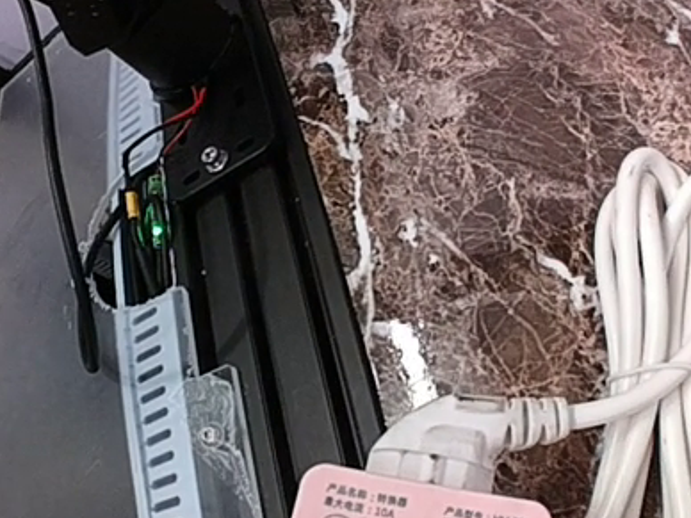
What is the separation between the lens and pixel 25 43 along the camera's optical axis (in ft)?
1.693

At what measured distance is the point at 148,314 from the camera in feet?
0.978

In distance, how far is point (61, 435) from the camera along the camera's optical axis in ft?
0.979

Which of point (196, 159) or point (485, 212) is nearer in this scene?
point (485, 212)

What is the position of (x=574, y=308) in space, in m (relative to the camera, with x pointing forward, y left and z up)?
(0.205, -0.081, -0.017)

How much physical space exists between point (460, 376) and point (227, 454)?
10.2 cm

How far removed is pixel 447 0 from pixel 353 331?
0.172m

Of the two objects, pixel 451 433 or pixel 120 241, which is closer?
pixel 451 433

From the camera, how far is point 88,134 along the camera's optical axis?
0.398 meters

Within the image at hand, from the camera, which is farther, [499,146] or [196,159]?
[196,159]

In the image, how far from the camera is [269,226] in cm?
28.5

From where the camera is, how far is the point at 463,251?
0.234 m

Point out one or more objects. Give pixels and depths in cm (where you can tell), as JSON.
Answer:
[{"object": "white plug", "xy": [465, 435], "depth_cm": 14.3}, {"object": "white cable", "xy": [679, 324]}, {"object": "black rail", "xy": [243, 271], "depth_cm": 28.2}]

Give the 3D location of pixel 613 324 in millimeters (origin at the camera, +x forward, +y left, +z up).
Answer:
(178, -84, -19)

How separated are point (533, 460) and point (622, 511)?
42 millimetres

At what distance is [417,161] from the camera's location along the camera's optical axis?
260mm

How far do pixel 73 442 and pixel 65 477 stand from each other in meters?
0.020

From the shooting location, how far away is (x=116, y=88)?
1.321 ft
